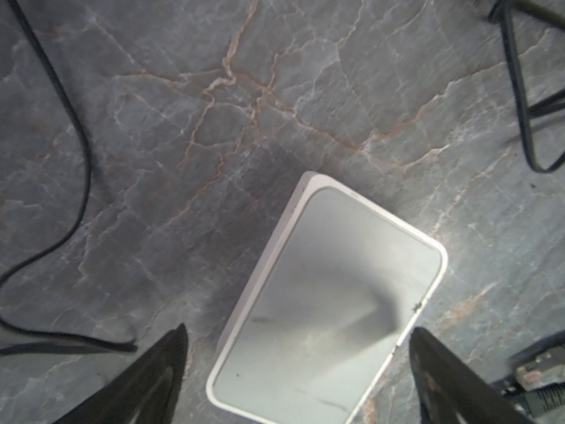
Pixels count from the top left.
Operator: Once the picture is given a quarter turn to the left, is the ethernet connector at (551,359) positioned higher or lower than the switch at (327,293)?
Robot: Higher
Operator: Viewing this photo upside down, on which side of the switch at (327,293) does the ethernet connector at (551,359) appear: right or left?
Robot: Left
